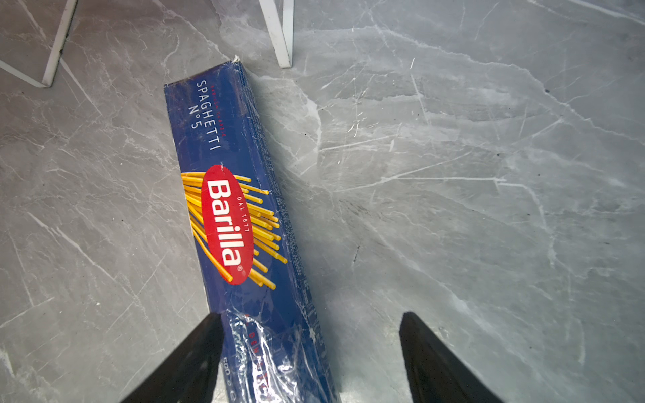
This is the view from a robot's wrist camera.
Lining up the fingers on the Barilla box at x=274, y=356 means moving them 0.02 meters to the left and 0.05 meters down.
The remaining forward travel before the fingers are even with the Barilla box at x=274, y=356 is 0.02 meters.
